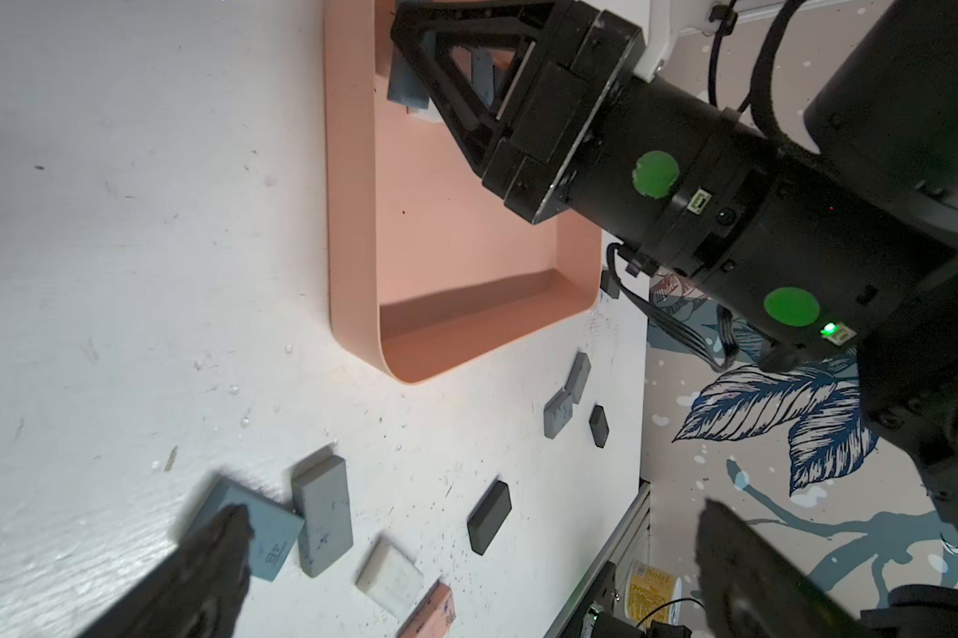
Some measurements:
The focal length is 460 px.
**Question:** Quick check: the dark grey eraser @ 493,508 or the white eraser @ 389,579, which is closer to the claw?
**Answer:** the white eraser

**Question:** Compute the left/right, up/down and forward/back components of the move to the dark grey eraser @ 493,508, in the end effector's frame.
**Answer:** right by 1.8 centimeters, down by 22.1 centimeters, forward by 16.7 centimeters

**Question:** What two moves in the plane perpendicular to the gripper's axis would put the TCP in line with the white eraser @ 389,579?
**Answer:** left by 4.5 centimeters, down by 17.3 centimeters

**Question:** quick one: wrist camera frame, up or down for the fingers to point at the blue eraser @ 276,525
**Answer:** down

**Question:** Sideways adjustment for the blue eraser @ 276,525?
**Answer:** left by 8.3 centimeters

